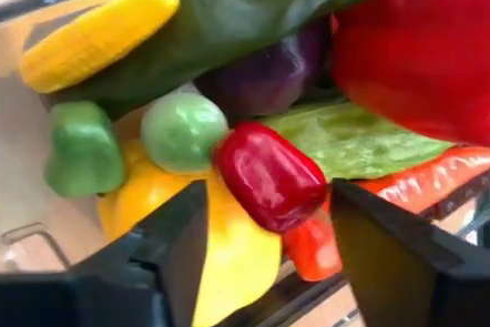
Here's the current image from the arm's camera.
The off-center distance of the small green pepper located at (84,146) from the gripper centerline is 5.7 centimetres to the left.
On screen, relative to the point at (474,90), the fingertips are lower.
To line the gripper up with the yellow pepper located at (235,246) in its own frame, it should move 1.0 centimetres to the left and 3.3 centimetres down.
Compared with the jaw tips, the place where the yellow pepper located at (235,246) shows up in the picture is lower.
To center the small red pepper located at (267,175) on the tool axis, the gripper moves 0.0 centimetres to the left and 0.5 centimetres up.
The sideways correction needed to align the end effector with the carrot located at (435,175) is 9.5 centimetres to the right.
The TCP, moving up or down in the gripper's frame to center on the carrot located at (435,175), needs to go 3.0 centimetres down.
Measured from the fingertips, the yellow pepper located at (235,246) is 4.0 centimetres away.
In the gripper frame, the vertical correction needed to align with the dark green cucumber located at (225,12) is 5.3 centimetres up.
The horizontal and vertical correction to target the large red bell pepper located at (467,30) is 5.5 centimetres to the right and 4.8 centimetres up.
